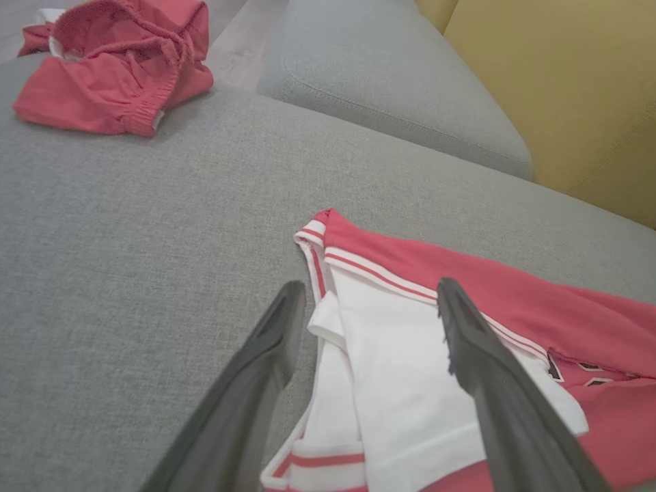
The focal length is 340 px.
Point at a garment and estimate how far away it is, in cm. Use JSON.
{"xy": [125, 70], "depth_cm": 24.6}
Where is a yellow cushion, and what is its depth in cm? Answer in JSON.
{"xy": [635, 87], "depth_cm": 57.2}
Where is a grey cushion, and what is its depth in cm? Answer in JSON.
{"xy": [115, 253], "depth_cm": 18.1}
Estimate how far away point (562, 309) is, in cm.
26.9
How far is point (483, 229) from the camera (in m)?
0.32
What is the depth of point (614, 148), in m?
0.61
